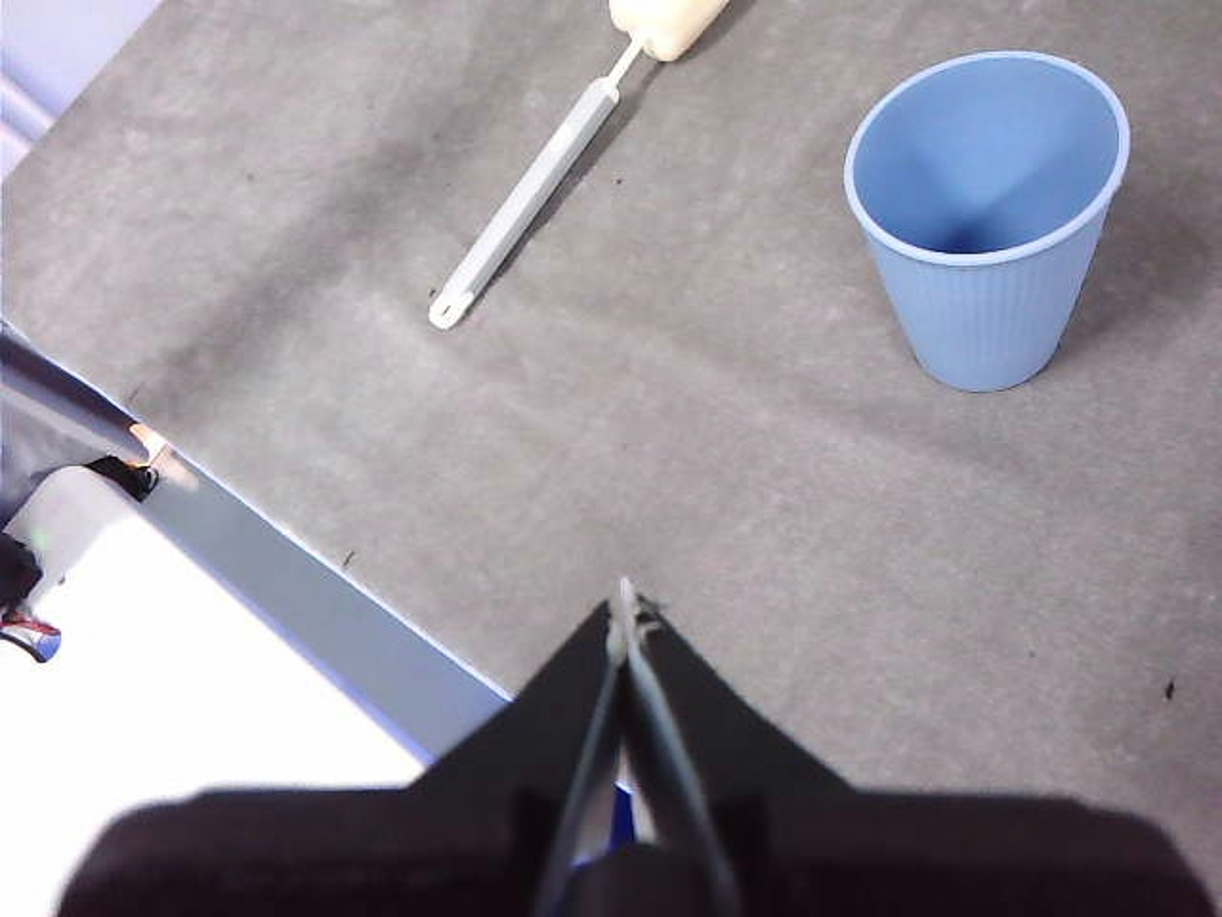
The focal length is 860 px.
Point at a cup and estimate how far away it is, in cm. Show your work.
Pixel: (986, 167)
Edges: (915, 352), (1026, 53)
Size in the image = sqrt((1026 - 915)^2 + (352 - 53)^2) = 319 px
Actual size ≈ 10.8 cm
Distance = focal length * actual size / size in the image = 860 * 10.8 / 319 = 29.1 cm
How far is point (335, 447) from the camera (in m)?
0.456
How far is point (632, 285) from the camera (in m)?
0.432
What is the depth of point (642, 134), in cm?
47.2
